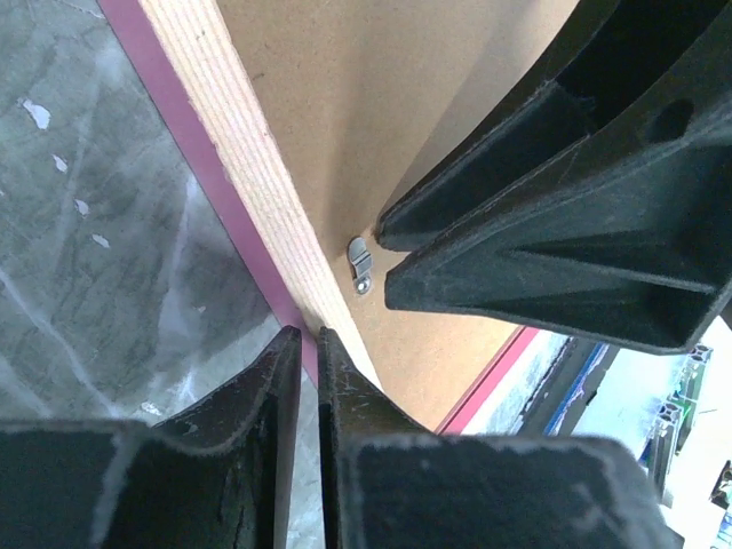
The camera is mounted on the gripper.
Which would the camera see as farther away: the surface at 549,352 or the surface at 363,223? The surface at 549,352 is farther.
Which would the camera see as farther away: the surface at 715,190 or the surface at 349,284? The surface at 349,284 is farther.
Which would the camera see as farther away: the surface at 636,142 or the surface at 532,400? The surface at 532,400 is farther.
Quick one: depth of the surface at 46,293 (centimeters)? The surface at 46,293 sits about 10.7 centimeters away.
